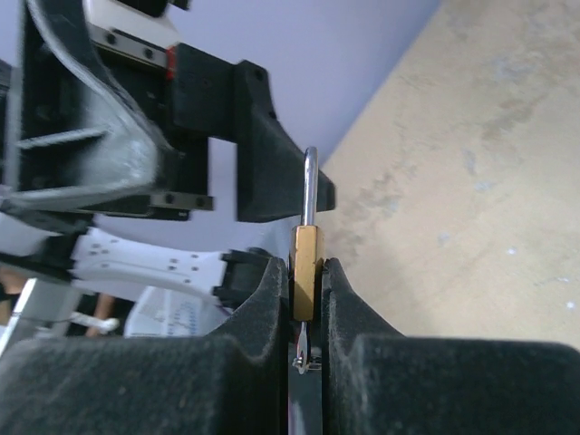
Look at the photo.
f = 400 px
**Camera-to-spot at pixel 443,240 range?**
approximately 42.7 cm

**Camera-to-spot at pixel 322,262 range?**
approximately 12.8 cm

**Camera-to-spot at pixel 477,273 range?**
approximately 37.6 cm

